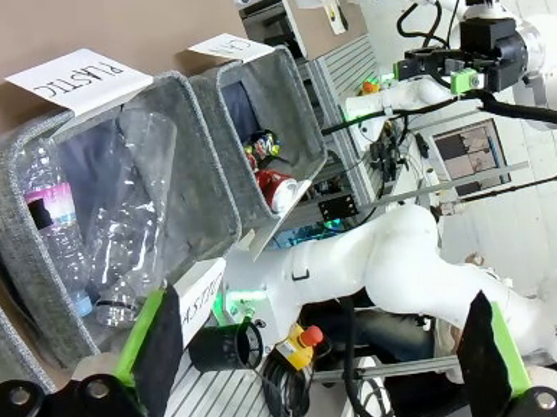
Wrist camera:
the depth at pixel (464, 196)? 295.8 cm
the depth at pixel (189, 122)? 60.9 cm
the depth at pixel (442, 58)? 61.3 cm
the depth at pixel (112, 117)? 59.6 cm
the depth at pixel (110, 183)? 57.6 cm
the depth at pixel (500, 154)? 262.9 cm
